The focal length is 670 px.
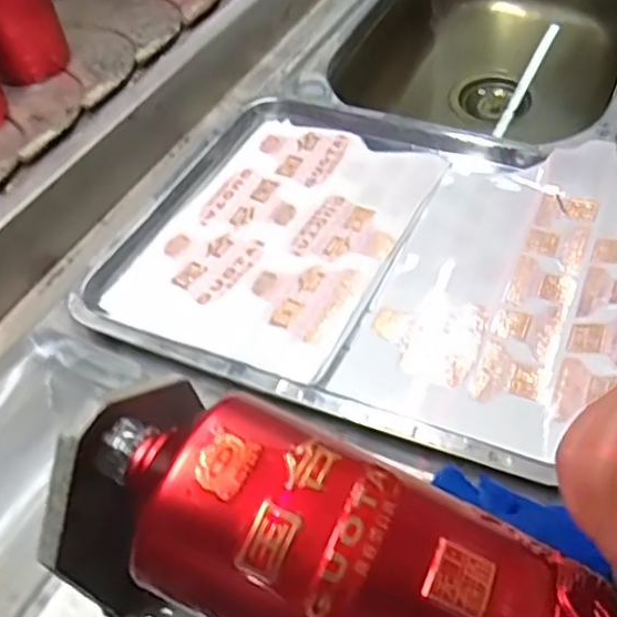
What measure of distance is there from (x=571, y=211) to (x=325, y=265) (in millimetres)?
194

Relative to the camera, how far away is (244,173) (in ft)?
1.883

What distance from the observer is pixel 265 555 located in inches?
9.81

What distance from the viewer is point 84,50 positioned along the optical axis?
27.19 inches

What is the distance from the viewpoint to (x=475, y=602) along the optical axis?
0.240 metres

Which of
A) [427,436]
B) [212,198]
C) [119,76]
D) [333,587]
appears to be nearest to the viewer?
[333,587]

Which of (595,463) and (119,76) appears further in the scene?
(119,76)

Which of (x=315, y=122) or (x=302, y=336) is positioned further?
(x=315, y=122)

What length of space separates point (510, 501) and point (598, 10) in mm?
690

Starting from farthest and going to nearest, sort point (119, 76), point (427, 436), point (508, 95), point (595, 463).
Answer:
point (508, 95)
point (119, 76)
point (427, 436)
point (595, 463)

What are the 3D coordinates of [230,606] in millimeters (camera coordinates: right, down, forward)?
(-27, 111, 265)

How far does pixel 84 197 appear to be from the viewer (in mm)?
588

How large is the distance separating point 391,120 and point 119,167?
0.241 m

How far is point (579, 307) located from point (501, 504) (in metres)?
0.174

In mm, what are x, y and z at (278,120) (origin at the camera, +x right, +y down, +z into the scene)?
(-25, -173, 616)

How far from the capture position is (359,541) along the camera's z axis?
9.78 inches

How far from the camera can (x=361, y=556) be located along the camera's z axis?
247 millimetres

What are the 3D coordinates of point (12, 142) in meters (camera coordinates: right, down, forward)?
(-0.244, -0.141, 0.597)

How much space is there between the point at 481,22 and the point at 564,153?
1.201 ft

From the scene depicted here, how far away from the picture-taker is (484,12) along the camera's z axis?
80.4 cm

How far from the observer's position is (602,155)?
511 millimetres

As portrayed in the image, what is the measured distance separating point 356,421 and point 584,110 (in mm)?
551

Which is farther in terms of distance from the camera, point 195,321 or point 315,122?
point 315,122
